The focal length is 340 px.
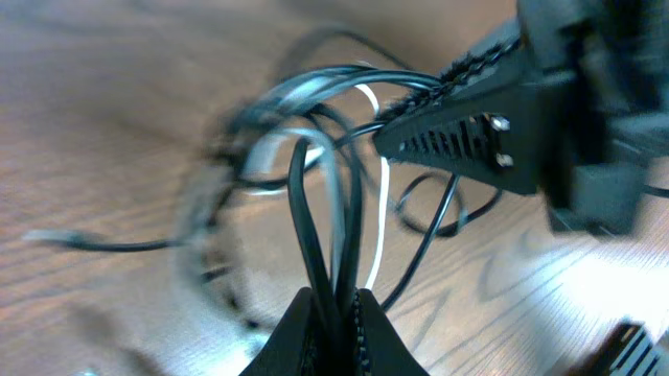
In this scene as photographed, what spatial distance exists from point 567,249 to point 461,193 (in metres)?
0.202

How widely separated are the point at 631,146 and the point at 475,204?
1.173 feet

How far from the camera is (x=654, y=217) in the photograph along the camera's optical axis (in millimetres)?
590

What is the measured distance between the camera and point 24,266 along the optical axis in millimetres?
263

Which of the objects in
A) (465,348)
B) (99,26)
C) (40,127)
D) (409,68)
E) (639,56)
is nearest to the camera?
(639,56)

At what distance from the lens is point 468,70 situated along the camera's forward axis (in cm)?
14.5

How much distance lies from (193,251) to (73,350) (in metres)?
0.113

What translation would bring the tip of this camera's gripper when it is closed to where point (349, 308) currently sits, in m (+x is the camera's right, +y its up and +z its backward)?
(0.004, 0.002, 0.005)

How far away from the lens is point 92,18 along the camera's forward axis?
1.041 ft

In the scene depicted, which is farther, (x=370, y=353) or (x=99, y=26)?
(x=99, y=26)

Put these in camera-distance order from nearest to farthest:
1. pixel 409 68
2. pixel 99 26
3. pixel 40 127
pixel 40 127 < pixel 99 26 < pixel 409 68

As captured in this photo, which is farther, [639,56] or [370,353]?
[639,56]

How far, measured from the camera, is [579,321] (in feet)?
1.560

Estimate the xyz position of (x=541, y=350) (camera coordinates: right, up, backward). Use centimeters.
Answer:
(26.8, -21.2, -43.9)

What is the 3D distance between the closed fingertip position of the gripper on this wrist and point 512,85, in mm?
97

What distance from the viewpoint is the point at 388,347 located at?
63mm

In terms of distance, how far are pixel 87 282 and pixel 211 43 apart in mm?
255

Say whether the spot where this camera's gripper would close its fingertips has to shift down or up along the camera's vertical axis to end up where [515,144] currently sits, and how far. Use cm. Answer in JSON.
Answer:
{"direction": "up", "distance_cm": 5.1}

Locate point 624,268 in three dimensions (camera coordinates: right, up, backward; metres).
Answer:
(0.456, -0.128, -0.533)

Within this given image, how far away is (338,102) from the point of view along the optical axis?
0.399m

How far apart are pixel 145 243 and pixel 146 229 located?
1.3 centimetres

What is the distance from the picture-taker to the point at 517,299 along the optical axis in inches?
17.37

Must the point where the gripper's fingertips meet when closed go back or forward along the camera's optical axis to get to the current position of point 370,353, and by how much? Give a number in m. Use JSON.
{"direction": "back", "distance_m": 0.033}

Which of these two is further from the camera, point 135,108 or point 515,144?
point 135,108

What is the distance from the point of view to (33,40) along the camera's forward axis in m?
0.296

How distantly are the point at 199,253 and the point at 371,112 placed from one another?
0.819 feet

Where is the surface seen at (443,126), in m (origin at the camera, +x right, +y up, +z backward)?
(0.046, 0.026, -0.146)
